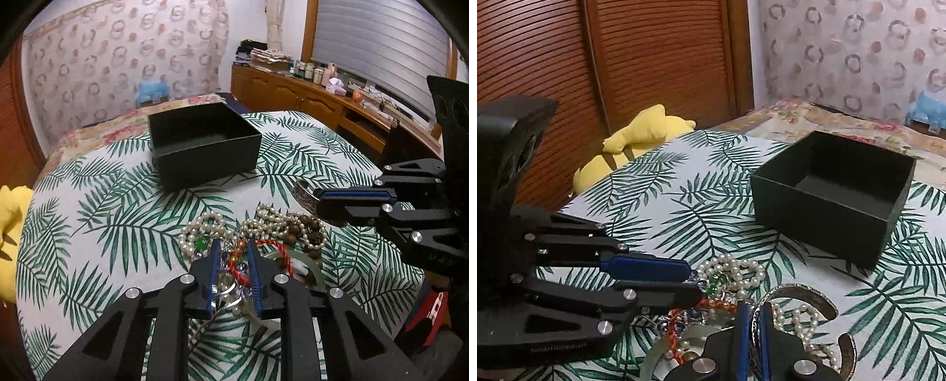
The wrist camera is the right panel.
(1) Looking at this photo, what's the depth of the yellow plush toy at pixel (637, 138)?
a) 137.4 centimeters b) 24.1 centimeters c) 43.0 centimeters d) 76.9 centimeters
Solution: d)
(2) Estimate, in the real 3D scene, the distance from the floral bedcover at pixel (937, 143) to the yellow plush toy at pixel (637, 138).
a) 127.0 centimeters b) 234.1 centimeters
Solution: a)
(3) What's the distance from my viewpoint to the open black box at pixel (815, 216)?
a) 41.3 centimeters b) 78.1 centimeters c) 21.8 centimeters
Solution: c)
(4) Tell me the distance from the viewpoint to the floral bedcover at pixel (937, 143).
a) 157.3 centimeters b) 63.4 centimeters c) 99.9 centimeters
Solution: c)
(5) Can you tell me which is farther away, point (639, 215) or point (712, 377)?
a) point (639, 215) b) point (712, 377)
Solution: a)
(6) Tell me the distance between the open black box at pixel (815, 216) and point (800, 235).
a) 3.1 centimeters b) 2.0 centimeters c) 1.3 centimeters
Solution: a)
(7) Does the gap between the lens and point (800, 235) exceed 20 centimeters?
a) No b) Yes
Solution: b)
